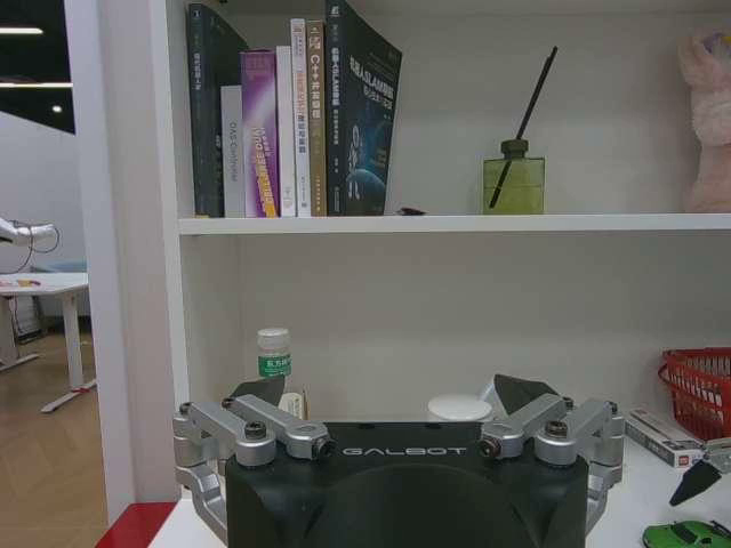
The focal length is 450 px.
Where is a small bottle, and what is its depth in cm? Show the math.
Position in the image: (521, 191)
Opposite edges: (483, 176), (544, 176)
Size in pixels = 544 − 483 = 61 px
Real size ≈ 8.9 cm
Distance from the camera = focal length × real size / size in pixels = 450 × 8.9 / 61 = 65.7 cm
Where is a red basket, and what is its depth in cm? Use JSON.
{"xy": [697, 376], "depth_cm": 67.7}
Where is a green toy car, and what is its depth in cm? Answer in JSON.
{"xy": [697, 530], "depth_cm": 45.9}
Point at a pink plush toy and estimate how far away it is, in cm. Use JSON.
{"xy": [704, 54], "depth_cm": 64.9}
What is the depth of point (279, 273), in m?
0.765
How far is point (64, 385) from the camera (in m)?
3.130
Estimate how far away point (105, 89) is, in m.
0.733
